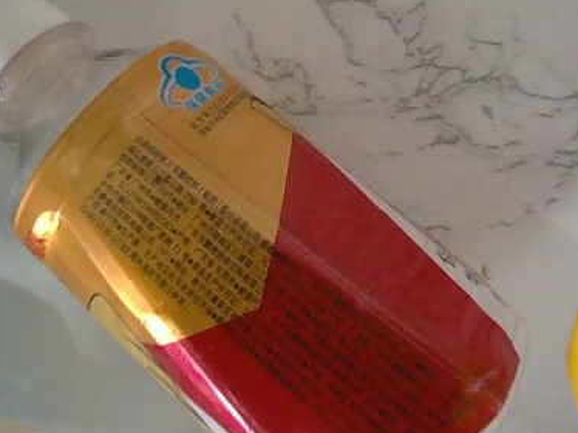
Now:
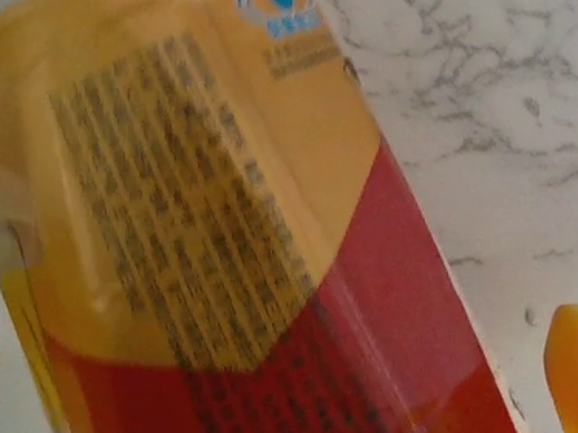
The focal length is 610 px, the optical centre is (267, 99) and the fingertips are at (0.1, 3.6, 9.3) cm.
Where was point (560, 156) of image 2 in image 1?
[508, 149]
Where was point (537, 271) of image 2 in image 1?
[491, 236]
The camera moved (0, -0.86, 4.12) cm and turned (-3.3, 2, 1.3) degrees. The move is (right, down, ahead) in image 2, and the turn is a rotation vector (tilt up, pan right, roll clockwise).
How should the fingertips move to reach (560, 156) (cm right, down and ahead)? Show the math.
Match in image 1: (508, 149)
Lens distortion: small
Without the rotation = (508, 149) rotated by (3.3, -2, -1.3) degrees = (484, 108)
Disparity in x = 484 − 560 = -76 px
Pixels from centre = 484 − 267 = 217 px
Depth = (focal length × move right − pixels from centre × move ahead) ÷ disparity = (610 × 0 − 217 × 4.12) ÷ (-76) = (0 − 894.04) ÷ (-76) = -894.04 ÷ (-76) = 11.8 cm
Right of the camera = (x − centre x) × depth ÷ focal length = (560 − 267) × 11.8 ÷ 610 = 5.7 cm
Down from the camera = (y − centre y) × depth ÷ focal length = (156 − 99) × 11.8 ÷ 610 = 1.1 cm
Offset = (right, down, depth) − fingertips = (5.7, 1.1, 11.8) − (0.1, 3.6, 9.3) = (5.6, -2.5, 2.5) cm
If I closed now, would that point be between the fingertips? no
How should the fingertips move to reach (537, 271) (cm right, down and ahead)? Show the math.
Match in image 1: (491, 236)
Lens distortion: small
Without the rotation = (491, 236) rotated by (3.3, -2, -1.3) degrees = (467, 193)
Disparity in y = 193 − 271 = -78 px
Pixels from centre = 193 − 99 = 94 px
Depth = (focal length × move down − pixels from centre × move ahead) ÷ disparity = (610 × (-0.86) − 94 × 4.12) ÷ (-78) = (-524.6 − 387.28) ÷ (-78) = -911.88 ÷ (-78) = 11.7 cm
Right of the camera = (x − centre x) × depth ÷ focal length = (537 − 267) × 11.7 ÷ 610 = 5.2 cm
Down from the camera = (y − centre y) × depth ÷ focal length = (271 − 99) × 11.7 ÷ 610 = 3.3 cm
Offset = (right, down, depth) − fingertips = (5.2, 3.3, 11.7) − (0.1, 3.6, 9.3) = (5.1, -0.3, 2.4) cm
If I closed now, would that point be between the fingertips? no
